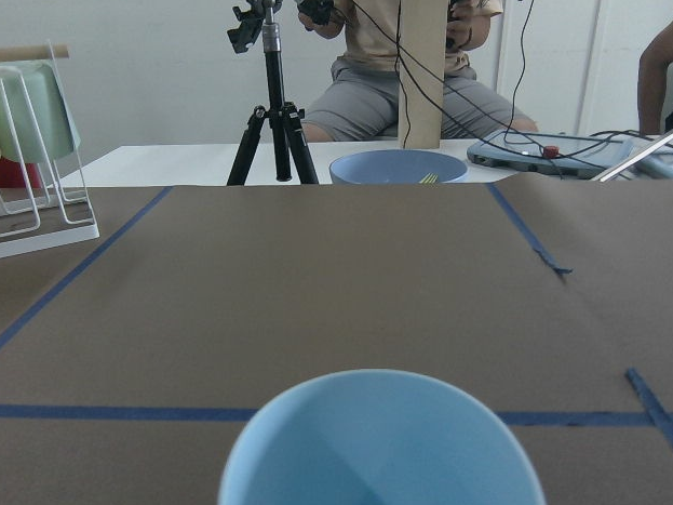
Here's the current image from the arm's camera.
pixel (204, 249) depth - 46.4 cm
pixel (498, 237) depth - 47.2 cm
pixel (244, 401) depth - 28.0 cm
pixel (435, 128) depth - 115.6 cm
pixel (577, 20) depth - 224.2 cm
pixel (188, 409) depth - 27.6 cm
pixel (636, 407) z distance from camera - 26.9 cm
